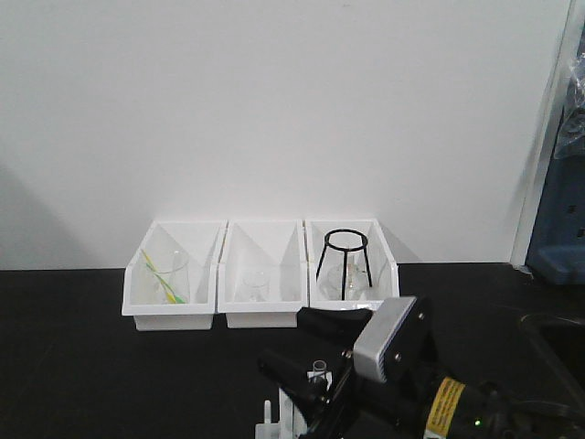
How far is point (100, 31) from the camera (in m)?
0.793
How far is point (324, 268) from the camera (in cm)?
97.3
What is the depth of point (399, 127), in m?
0.878
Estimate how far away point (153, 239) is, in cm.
90.0
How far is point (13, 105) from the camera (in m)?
0.836
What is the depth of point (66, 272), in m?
0.985
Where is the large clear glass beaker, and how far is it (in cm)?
(171, 272), 96.0 cm
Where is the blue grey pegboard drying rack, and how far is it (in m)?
(557, 246), 0.954 m
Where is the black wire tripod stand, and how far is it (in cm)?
(346, 240), 95.7 cm
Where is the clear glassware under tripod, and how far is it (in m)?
(329, 283), 0.919 m
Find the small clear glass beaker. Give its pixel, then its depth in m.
(259, 282), 0.920 m
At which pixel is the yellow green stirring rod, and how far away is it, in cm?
(173, 296), 86.1 cm
